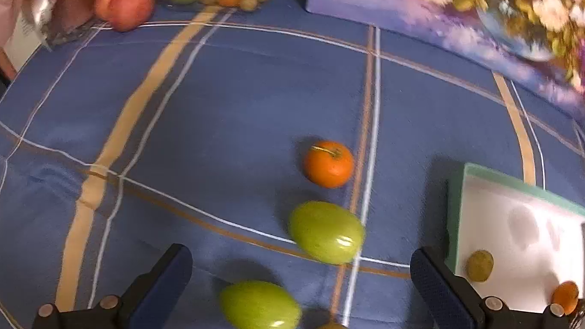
Before I do anything, I need to know how wide the green apple seen at x=324, y=229 is. Use centimeters.
roughly 5.0 centimetres
How far apart are the green apple seen at x=324, y=229 and the green fruit seen at x=262, y=310 in real space, point to point (centimeters)?
roughly 6.3 centimetres
Which one is deeper in the image, the green fruit seen at x=262, y=310 or the green apple seen at x=324, y=229?
the green apple
